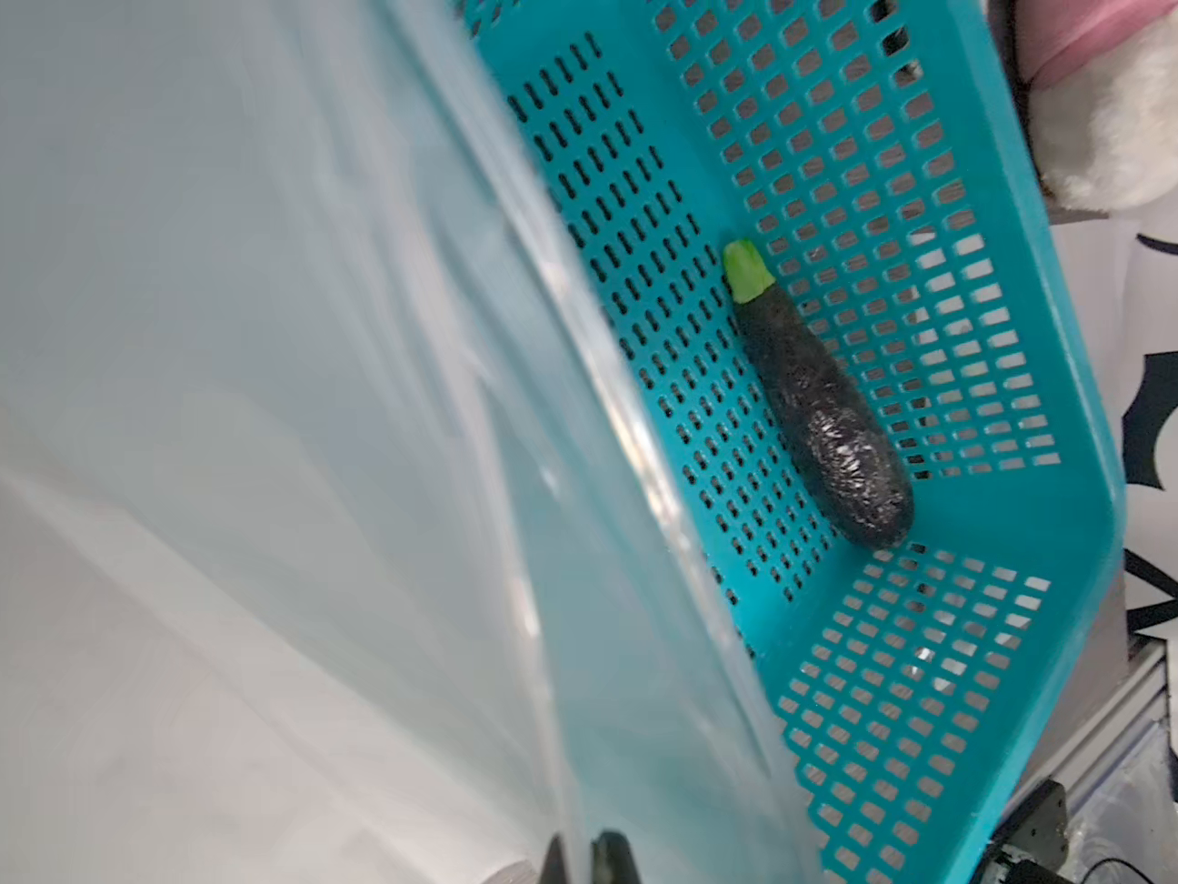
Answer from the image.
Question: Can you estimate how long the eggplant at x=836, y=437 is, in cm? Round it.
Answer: Estimated 16 cm.

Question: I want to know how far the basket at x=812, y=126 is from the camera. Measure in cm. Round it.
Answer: Looks like 23 cm.

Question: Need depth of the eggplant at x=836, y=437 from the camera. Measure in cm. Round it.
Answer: Approximately 28 cm.

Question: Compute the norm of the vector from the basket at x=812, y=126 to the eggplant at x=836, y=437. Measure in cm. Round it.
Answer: ~12 cm

